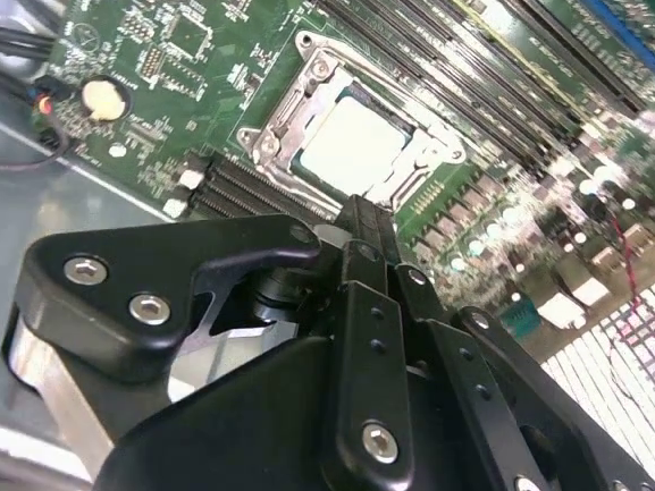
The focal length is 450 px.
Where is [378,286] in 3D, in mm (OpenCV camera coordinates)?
(13, 10, 111)

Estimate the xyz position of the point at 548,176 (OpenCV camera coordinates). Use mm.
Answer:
(111, -35, 222)

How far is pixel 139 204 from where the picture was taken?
25.3cm

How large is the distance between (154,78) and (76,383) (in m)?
0.194

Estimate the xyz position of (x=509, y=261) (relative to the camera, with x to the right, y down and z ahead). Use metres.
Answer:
(0.111, 0.010, 0.273)

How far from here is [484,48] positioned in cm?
20.6

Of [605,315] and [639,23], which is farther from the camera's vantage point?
[605,315]

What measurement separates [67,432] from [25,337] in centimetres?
1.6

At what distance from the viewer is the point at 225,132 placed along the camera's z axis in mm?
236

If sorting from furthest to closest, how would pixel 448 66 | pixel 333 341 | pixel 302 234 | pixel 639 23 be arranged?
pixel 448 66 → pixel 639 23 → pixel 302 234 → pixel 333 341

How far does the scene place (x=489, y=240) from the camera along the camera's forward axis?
0.873 feet

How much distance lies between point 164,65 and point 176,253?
0.553 ft

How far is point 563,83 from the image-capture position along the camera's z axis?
0.704 feet

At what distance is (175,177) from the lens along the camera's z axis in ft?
0.825

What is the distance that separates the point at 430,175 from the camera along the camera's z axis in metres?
0.241

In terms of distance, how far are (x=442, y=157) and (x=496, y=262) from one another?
83mm

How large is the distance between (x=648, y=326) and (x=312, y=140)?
0.196 meters

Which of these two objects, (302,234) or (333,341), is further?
(302,234)

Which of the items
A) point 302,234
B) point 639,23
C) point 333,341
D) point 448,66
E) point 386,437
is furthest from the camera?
point 448,66

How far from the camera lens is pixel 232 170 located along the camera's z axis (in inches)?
9.66

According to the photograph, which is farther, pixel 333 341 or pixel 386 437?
pixel 333 341

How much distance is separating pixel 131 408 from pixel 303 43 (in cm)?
19.0

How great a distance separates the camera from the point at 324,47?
8.21 inches
